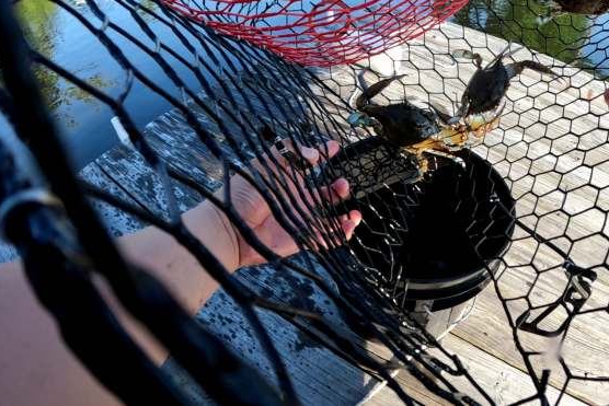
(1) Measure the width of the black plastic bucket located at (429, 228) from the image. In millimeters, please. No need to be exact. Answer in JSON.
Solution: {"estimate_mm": 323}
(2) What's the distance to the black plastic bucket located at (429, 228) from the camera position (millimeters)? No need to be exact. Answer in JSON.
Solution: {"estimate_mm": 860}
